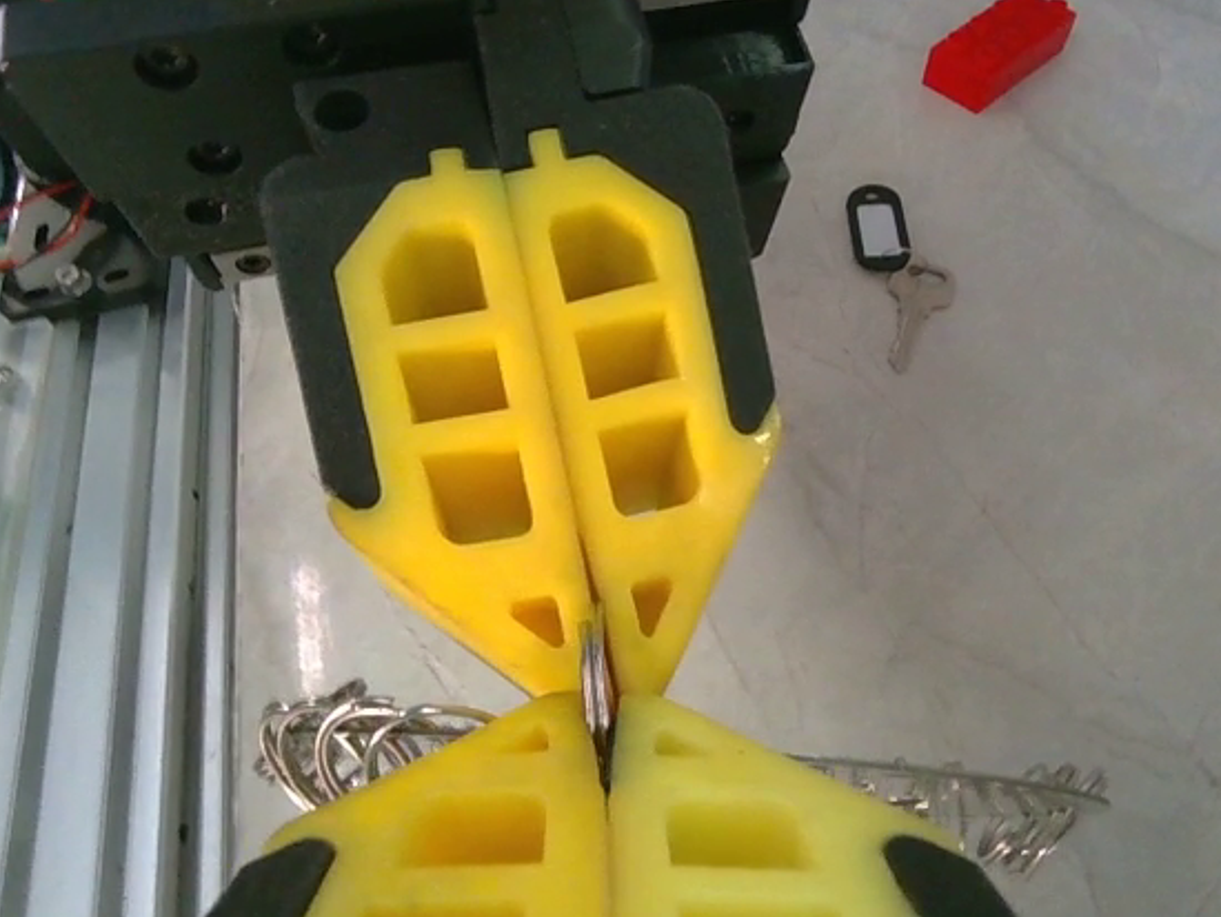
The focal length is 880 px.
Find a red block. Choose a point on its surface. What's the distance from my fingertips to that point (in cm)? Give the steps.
Where the fingertips would meet: at (607, 747), depth ~ 9.3 cm
Red block: at (1015, 36), depth ~ 38.4 cm
Ahead = object depth - fingertip depth = 38.4 - 9.3 = 29.1 cm
Right of the fingertips ~ 18.6 cm
Down from the fingertips ~ -20.5 cm
Total distance = sqrt(ahead**2 + right**2 + down**2) = sqrt(29.1**2 + 18.6**2 + (-20.5)**2) = 40.2 cm
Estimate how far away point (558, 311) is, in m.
0.095
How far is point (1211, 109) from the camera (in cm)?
37.7
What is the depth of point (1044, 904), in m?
0.231
